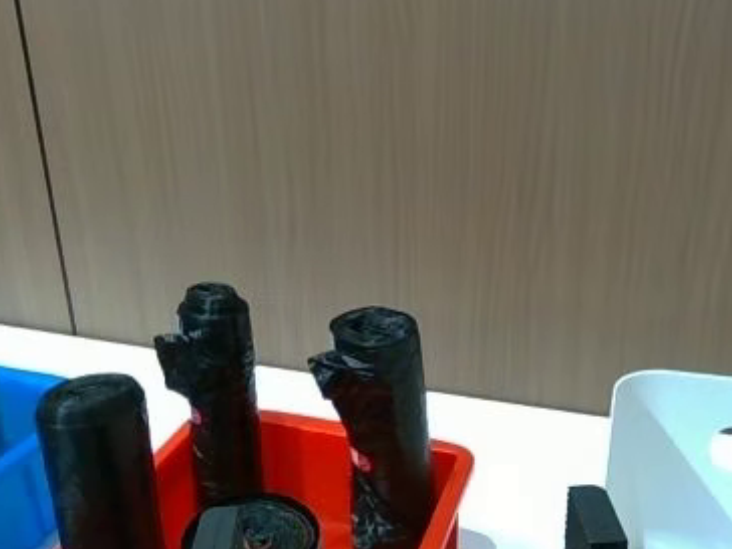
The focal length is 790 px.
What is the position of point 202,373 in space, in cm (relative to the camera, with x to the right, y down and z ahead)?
(-8.9, 5.4, 43.6)

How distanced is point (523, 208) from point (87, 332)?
0.436 meters

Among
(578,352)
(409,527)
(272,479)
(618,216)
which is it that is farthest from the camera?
(578,352)

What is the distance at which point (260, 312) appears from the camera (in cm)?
69.2

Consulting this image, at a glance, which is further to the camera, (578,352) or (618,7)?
(578,352)

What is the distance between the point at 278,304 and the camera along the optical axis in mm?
682

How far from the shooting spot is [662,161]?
1.778 ft

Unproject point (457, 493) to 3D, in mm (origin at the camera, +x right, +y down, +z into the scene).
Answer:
(49, 117, 421)

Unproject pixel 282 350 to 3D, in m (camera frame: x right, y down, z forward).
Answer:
(-0.073, 0.067, 0.699)

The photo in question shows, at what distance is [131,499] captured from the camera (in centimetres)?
34.5

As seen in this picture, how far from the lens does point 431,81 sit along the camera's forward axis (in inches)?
22.55

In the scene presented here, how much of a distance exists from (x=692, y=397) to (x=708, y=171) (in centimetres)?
17.5

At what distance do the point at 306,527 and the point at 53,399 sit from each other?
5.52 inches

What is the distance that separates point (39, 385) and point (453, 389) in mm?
318

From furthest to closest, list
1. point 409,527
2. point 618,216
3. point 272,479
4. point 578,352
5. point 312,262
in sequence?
point 312,262 → point 578,352 → point 618,216 → point 272,479 → point 409,527

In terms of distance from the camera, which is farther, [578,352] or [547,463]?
[578,352]

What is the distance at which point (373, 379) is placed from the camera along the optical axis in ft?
1.274

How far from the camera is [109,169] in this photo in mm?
688

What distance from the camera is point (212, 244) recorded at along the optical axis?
0.682m

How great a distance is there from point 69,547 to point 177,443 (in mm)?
121

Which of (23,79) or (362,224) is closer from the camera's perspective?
(362,224)

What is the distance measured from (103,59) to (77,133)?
73 mm

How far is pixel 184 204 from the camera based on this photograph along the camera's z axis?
67.6cm
